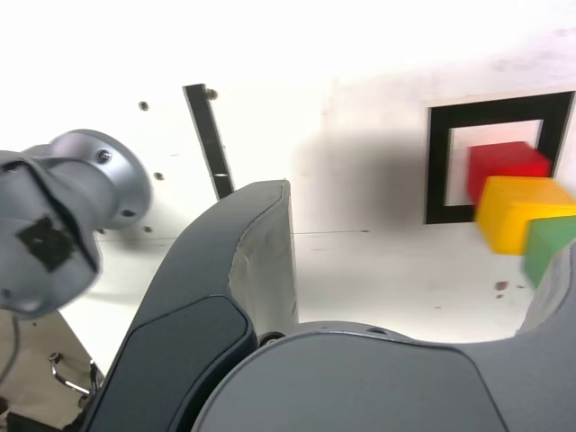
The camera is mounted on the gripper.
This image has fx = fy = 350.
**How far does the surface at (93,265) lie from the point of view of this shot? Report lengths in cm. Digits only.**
29.3

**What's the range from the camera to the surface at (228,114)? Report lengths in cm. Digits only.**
29.3

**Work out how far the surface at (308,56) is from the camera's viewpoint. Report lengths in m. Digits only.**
0.259

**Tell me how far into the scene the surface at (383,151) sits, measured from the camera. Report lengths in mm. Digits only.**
289

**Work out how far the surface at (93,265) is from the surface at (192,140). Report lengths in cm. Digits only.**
13.5

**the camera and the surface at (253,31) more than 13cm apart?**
yep

